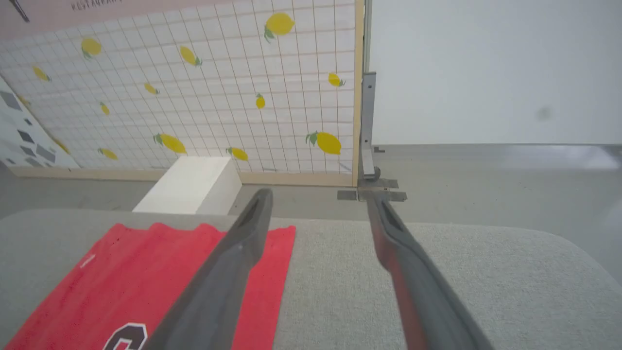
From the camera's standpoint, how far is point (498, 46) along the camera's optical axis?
2.419 ft

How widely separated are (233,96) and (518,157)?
45.92 inches

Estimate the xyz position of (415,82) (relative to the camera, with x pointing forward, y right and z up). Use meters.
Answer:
(0.846, 0.375, 0.327)

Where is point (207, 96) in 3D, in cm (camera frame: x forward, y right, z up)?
(77.5, -33.4, 25.1)

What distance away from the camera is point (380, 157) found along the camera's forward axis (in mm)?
1075

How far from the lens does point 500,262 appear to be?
0.300 metres

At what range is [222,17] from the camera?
0.619 metres

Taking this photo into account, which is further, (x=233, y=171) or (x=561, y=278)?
(x=233, y=171)

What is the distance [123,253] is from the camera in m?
0.354

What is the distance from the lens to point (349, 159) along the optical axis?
87.0cm

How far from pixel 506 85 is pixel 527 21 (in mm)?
201

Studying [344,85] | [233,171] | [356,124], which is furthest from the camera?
[233,171]

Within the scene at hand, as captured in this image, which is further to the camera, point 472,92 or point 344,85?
point 472,92

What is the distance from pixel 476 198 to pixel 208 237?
91.1cm

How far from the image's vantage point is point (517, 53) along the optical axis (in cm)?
74.1

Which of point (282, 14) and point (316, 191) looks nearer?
point (282, 14)

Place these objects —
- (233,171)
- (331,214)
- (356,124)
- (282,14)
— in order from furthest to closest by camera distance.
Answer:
1. (233,171)
2. (331,214)
3. (356,124)
4. (282,14)

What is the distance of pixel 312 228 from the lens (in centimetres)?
37.5

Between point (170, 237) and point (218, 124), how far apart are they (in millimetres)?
551

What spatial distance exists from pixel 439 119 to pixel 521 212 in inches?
16.83

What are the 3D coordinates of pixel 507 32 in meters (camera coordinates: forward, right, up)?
(0.710, 0.610, 0.438)

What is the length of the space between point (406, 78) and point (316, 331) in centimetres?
84.7

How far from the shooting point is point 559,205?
2.633ft
